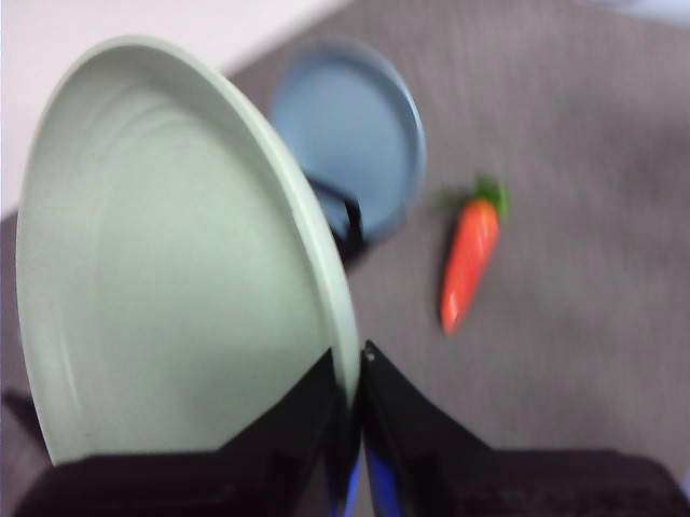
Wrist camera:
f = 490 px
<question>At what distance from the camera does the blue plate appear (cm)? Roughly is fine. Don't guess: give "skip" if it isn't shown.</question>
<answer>around 52cm</answer>
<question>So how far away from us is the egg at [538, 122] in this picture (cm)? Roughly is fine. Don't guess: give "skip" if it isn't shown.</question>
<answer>skip</answer>
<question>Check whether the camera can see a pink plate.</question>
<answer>nope</answer>
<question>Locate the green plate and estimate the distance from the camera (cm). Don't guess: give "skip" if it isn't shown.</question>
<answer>[163, 270], 17cm</answer>
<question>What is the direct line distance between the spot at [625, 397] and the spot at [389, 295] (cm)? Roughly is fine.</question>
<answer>around 23cm</answer>
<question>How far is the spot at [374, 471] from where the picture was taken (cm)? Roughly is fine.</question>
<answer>around 10cm</answer>
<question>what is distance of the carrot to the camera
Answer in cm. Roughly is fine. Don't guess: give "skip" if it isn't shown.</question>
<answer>around 50cm</answer>
